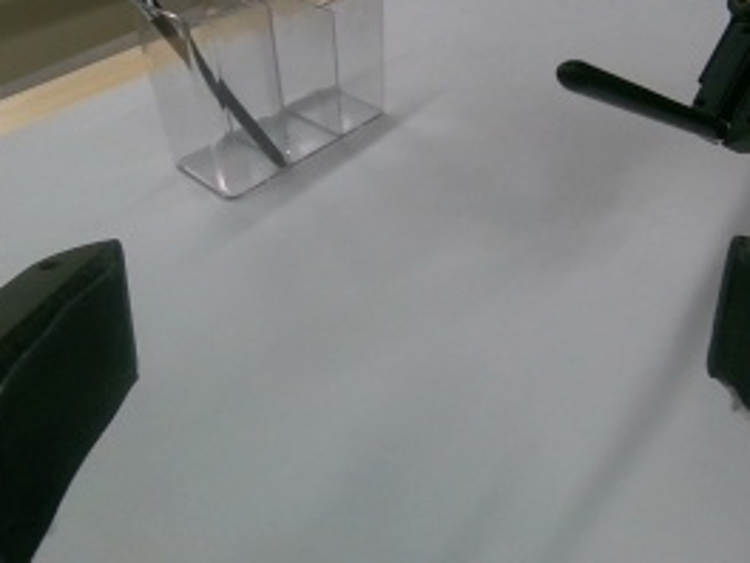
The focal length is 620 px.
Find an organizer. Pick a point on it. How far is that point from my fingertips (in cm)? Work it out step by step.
Where the fingertips would meet: at (415, 257), depth: about 11.2 cm
Organizer: at (262, 41), depth: about 29.9 cm
Forward = object depth - fingertip depth = 29.9 - 11.2 = 18.7 cm
Right of the fingertips: about -5.6 cm
Down from the fingertips: about -9.4 cm
Distance = sqrt(forward^2 + right^2 + down^2) = sqrt(18.7^2 + (-5.6)^2 + (-9.4)^2) = 21.7 cm
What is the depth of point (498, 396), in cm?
23.1
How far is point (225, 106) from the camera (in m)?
0.301
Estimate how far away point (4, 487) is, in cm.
6.1
